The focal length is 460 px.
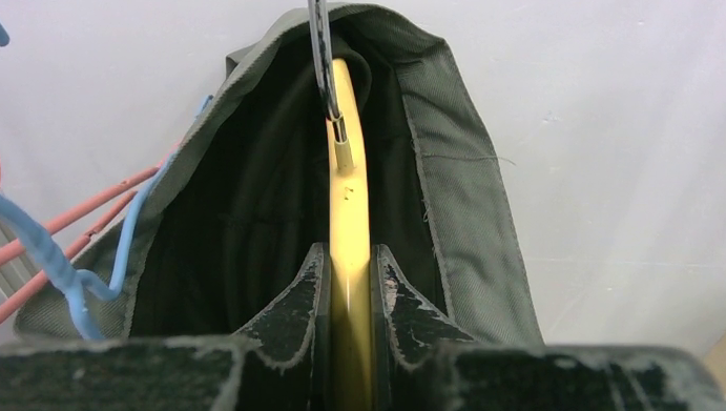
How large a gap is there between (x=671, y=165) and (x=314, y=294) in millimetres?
387

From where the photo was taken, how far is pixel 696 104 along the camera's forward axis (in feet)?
1.119

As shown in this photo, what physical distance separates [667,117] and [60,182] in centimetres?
51.7

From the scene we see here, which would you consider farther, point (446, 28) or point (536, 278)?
point (536, 278)

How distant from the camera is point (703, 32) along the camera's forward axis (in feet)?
1.017

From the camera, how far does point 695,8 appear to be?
0.302 metres

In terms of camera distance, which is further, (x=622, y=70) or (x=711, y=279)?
(x=711, y=279)

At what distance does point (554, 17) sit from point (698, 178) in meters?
0.200

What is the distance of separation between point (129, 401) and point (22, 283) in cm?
53.7

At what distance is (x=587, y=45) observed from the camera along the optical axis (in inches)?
12.52

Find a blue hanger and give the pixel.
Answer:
[24,232]

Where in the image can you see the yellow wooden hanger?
[350,185]

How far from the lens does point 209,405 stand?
0.102 ft

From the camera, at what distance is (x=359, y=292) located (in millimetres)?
101

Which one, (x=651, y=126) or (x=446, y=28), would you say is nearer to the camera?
(x=446, y=28)

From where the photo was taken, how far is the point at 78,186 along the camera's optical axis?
0.411 metres

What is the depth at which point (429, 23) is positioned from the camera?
12.31 inches

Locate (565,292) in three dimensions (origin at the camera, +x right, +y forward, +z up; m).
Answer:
(0.210, 0.472, -0.090)

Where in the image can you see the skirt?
(465, 197)

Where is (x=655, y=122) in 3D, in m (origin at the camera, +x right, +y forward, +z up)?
(0.228, 0.352, 0.065)
